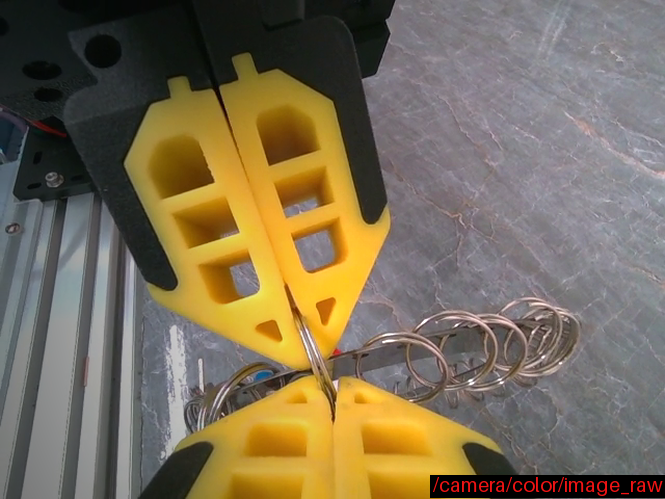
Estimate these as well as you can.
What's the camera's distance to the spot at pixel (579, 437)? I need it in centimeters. Approx. 22.7 cm.
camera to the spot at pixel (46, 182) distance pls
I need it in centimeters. Approx. 33.6 cm.
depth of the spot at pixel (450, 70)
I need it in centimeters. Approx. 41.7 cm.
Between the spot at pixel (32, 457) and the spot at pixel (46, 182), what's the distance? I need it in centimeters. Approx. 21.5 cm.
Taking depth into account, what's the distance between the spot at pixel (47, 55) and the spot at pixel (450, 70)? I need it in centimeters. Approx. 40.7 cm.
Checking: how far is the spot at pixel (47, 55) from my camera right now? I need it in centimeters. Approx. 7.8 cm.
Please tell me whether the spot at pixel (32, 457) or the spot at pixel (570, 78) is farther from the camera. The spot at pixel (570, 78).
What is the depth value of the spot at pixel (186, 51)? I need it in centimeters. Approx. 7.5 cm.
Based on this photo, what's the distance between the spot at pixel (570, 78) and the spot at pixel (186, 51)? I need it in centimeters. Approx. 44.1 cm.
